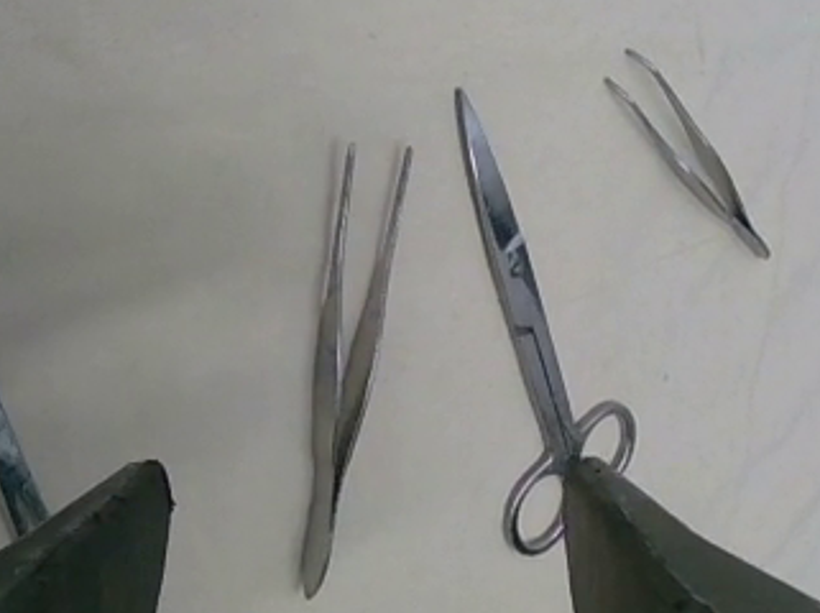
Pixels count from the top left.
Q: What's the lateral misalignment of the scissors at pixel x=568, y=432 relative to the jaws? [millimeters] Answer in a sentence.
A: I need to move sideways to line up with the scissors at pixel x=568, y=432, and the move is 49 mm to the right.
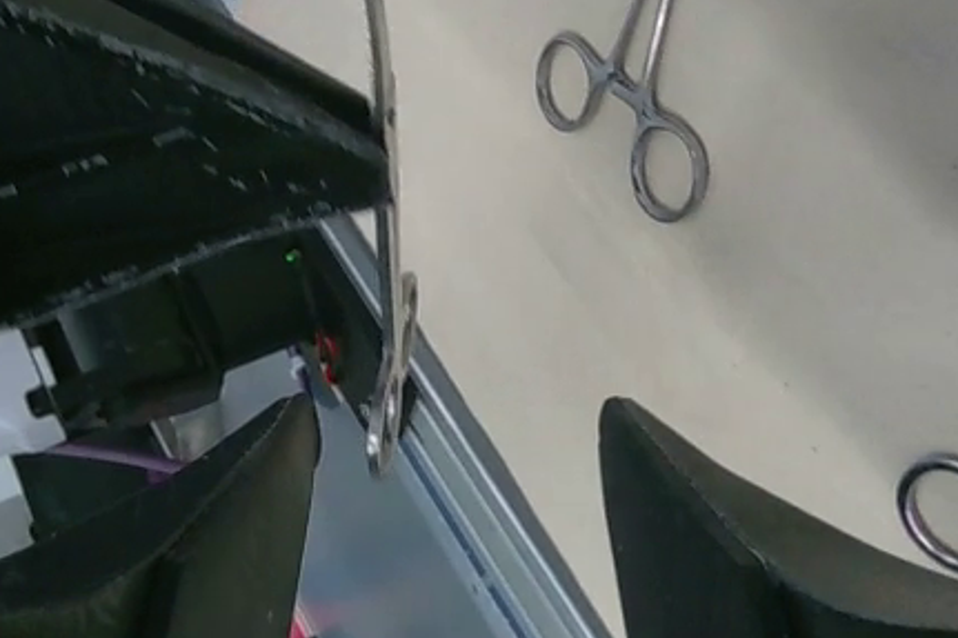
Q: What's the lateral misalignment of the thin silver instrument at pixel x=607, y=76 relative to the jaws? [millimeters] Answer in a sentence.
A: I need to move sideways to line up with the thin silver instrument at pixel x=607, y=76, and the move is 39 mm to the right.
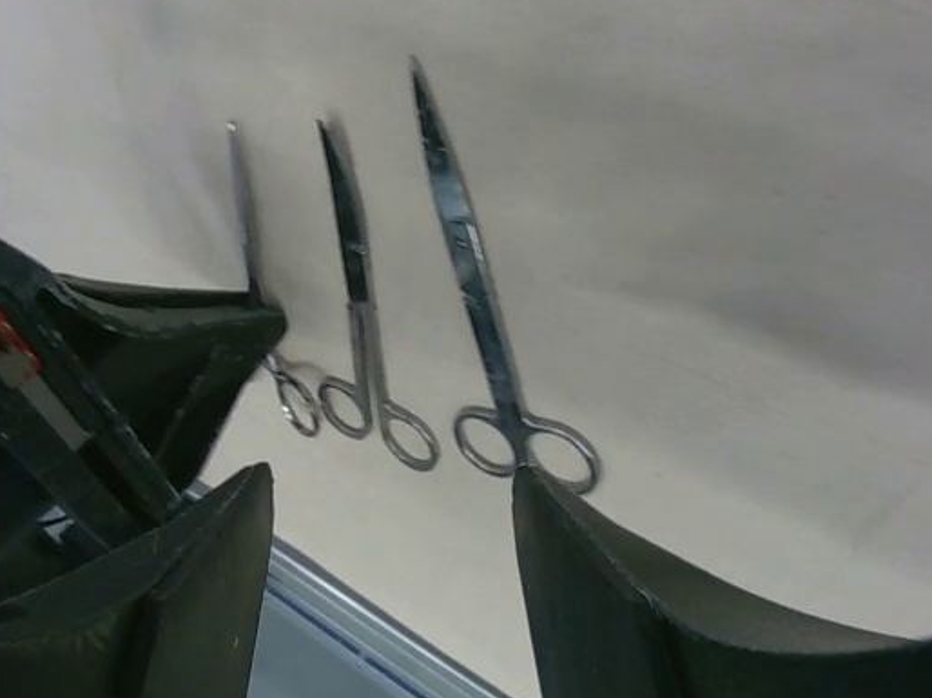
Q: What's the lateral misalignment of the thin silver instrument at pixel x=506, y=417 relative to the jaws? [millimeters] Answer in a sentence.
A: I need to move sideways to line up with the thin silver instrument at pixel x=506, y=417, and the move is 35 mm to the right.
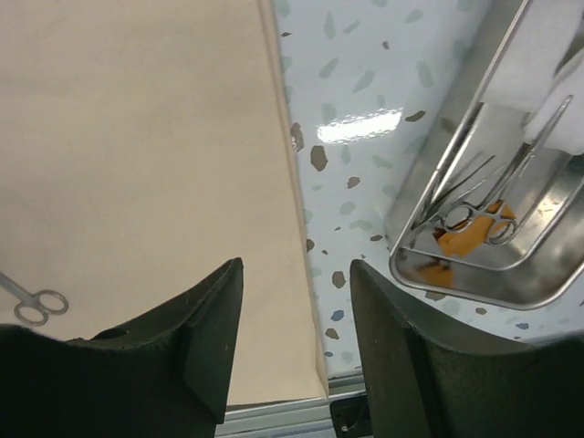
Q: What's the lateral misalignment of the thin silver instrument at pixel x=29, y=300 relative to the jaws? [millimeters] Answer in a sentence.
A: I need to move sideways to line up with the thin silver instrument at pixel x=29, y=300, and the move is 242 mm to the left.
